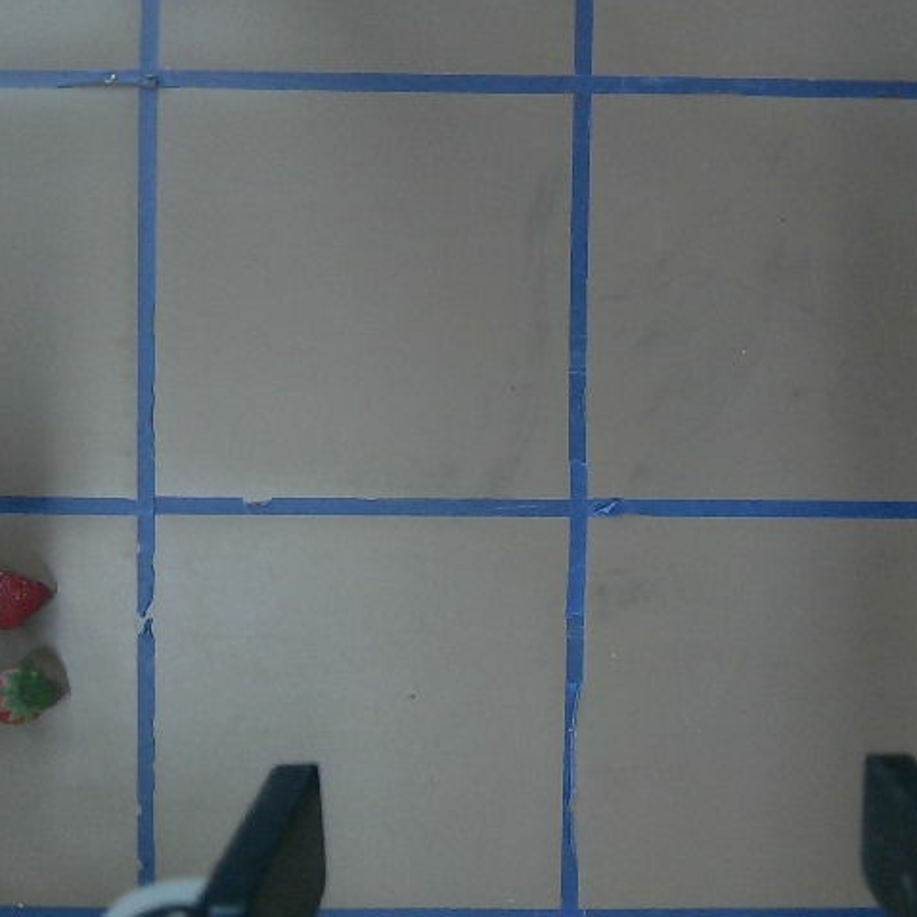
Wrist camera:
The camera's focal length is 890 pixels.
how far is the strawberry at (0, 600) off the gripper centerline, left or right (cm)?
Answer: 29.5 to the left
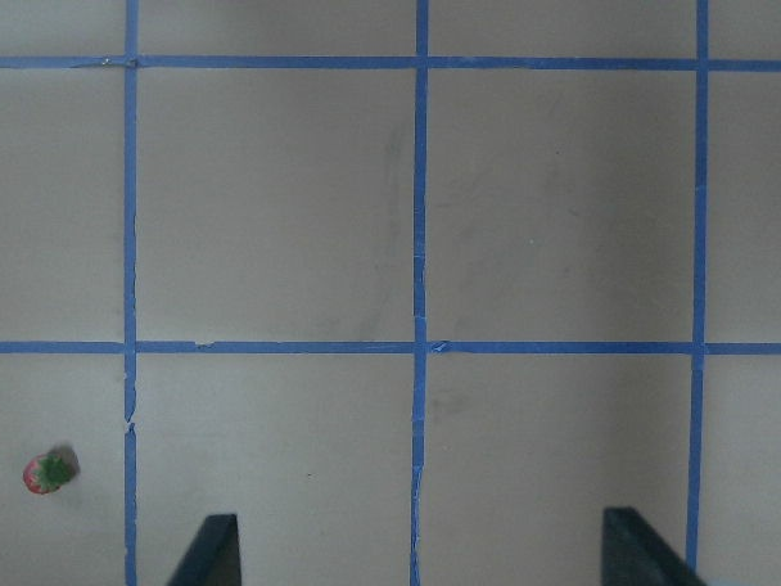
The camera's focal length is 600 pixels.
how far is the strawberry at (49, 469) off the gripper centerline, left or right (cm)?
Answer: 27.6 to the left
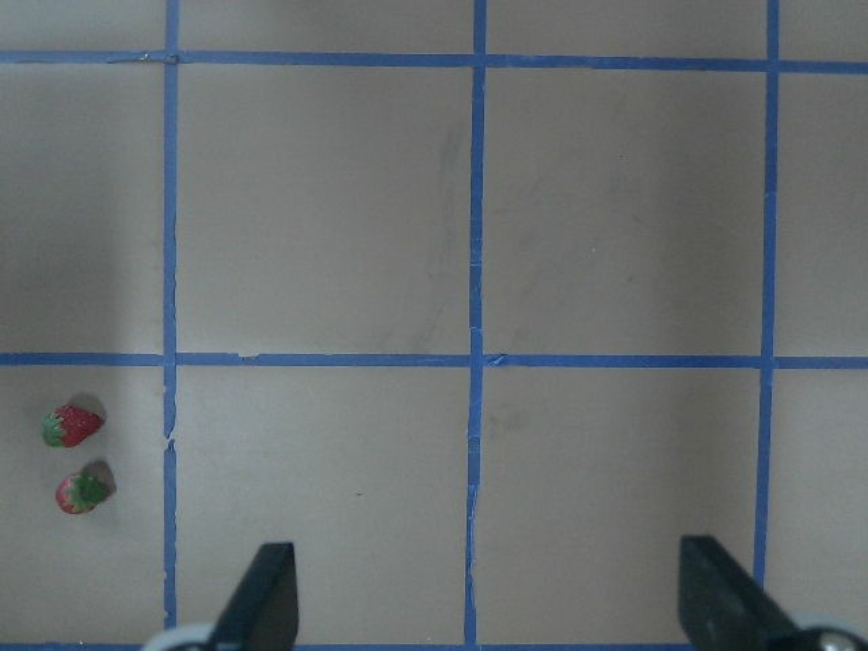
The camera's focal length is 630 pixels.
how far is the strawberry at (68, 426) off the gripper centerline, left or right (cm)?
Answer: 29.5 to the left
